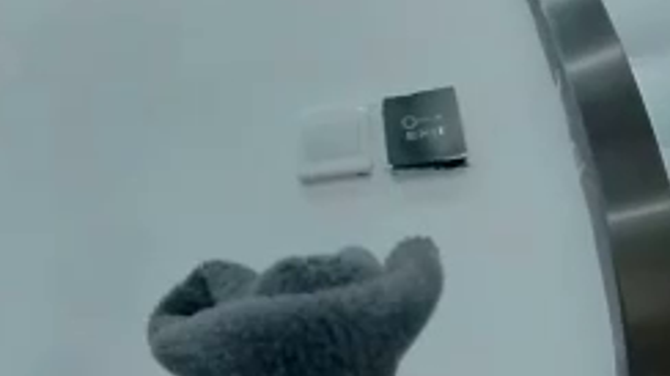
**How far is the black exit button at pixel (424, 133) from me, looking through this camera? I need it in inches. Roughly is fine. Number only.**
17

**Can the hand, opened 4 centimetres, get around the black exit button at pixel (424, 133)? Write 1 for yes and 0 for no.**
0

